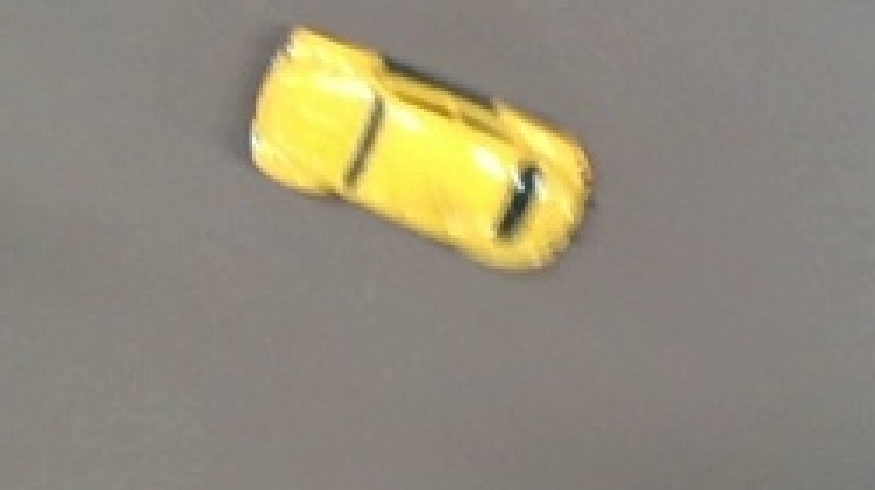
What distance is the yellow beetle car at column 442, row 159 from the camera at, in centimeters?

40.3

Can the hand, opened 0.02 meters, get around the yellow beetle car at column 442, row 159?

No

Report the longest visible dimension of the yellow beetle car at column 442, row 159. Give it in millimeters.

106

